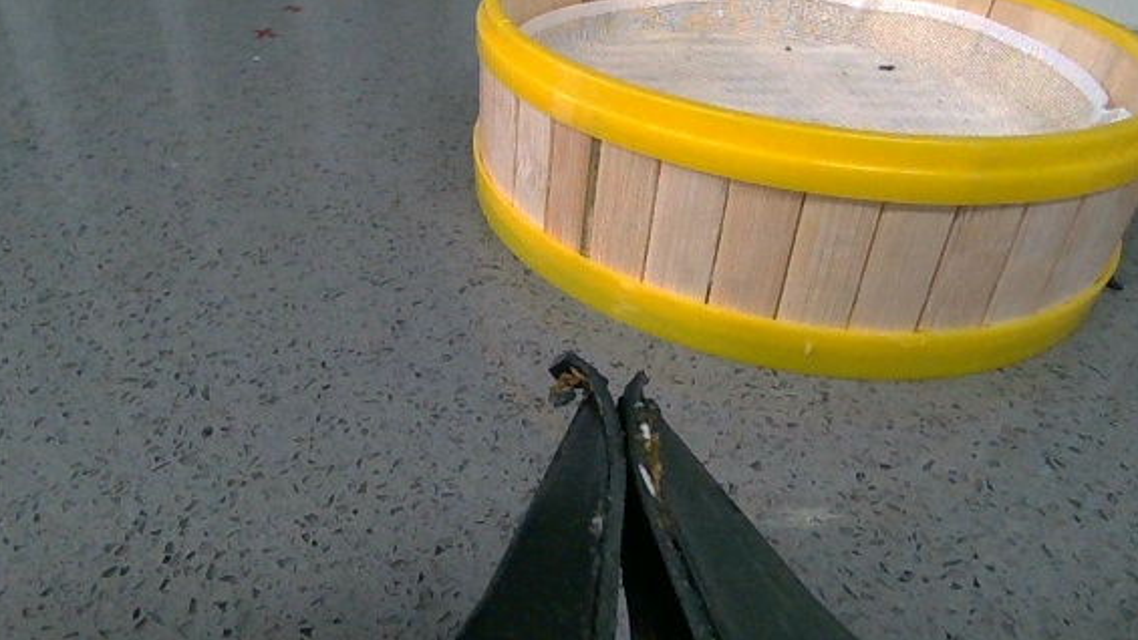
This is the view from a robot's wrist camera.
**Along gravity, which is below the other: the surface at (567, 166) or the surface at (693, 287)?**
surface at (693, 287)

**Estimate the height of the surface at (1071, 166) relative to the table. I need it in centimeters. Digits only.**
6.0

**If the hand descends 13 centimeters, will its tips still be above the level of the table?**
No

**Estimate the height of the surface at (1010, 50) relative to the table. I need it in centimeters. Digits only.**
4.5

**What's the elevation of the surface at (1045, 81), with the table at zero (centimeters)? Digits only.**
4.1

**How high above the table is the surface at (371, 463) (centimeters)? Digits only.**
0.0

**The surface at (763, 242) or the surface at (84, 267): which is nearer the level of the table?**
surface at (84, 267)

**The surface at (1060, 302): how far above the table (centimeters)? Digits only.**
1.6

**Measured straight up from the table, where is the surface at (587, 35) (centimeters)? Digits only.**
3.3

